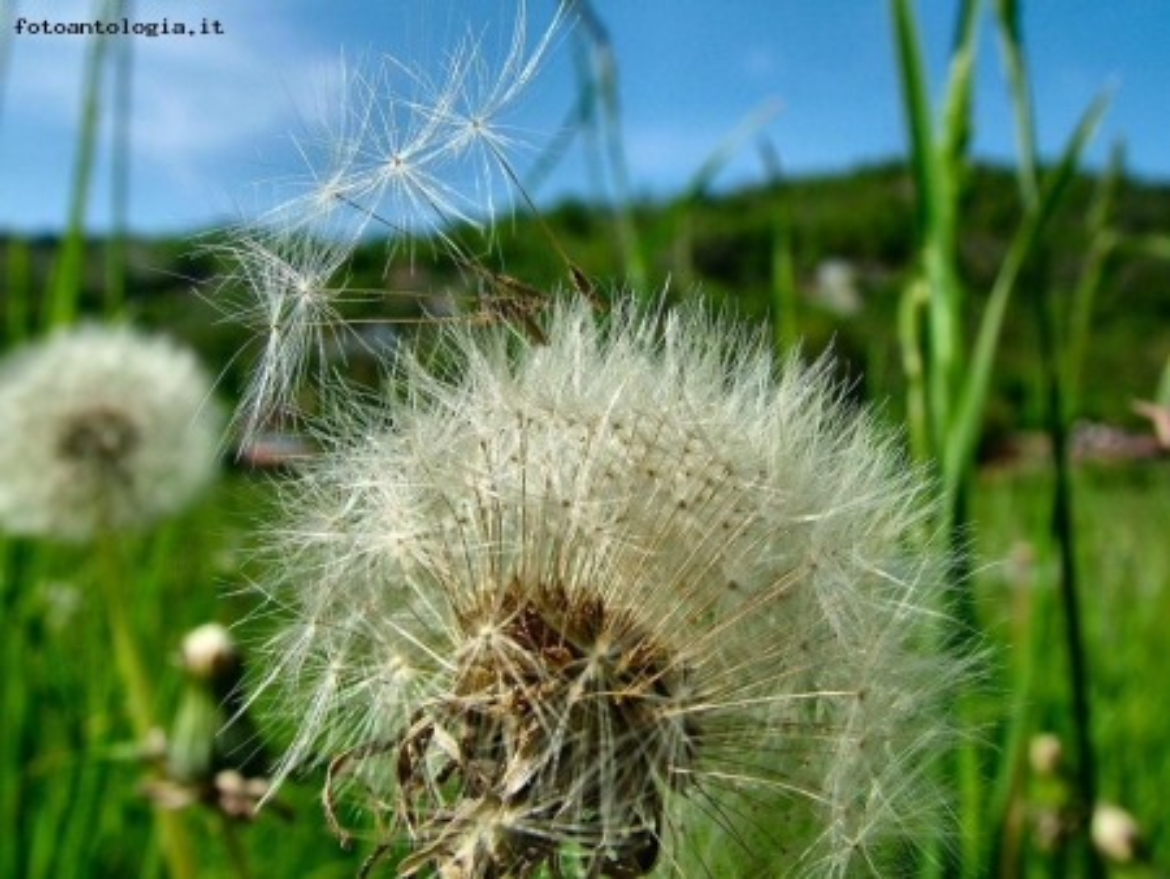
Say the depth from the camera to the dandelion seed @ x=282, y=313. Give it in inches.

The dandelion seed @ x=282, y=313 is at a depth of 4.8 in.

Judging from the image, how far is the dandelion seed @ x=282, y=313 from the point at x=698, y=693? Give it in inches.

Measured point to point, the dandelion seed @ x=282, y=313 and the point at x=698, y=693 are 1.2 in apart.

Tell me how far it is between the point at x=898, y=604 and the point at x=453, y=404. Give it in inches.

The Euclidean distance from the point at x=898, y=604 to the point at x=453, y=404 measures 1.1 in.

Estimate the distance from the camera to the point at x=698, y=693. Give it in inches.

In this image, the depth of the point at x=698, y=693 is roughly 4.6 in.

